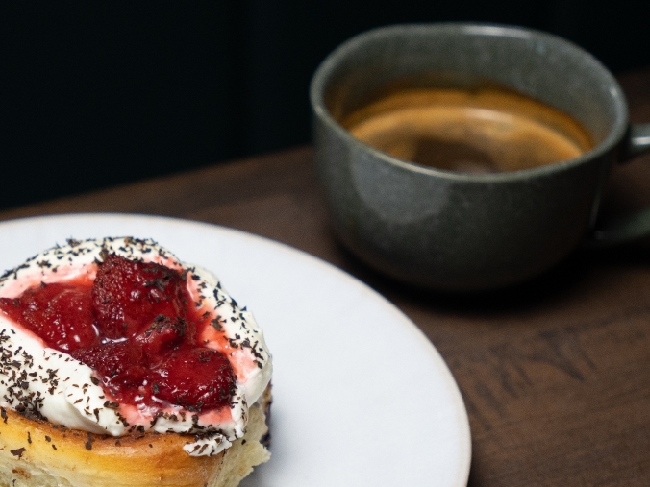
The scene depth at the whipped cream topping at column 75, row 382 is 384 millimetres.
From the espresso at column 469, row 129 to the pastry at column 99, row 403 it is 188 millimetres.
As the crow flies, the whipped cream topping at column 75, row 382 to the gray ceramic mug at column 490, row 203 is 135 millimetres.
Between the espresso at column 469, row 129 and the golden pastry crust at column 83, row 476, the one that lies farther from the camera is the espresso.
The distance between the camera and the pastry at column 99, row 403 comes out to 381 millimetres.
Between the mug rim at column 467, row 32 and point column 48, row 399, the one that comes first in depth is point column 48, row 399.
The camera sees the gray ceramic mug at column 490, row 203 at a depth of 446 millimetres.
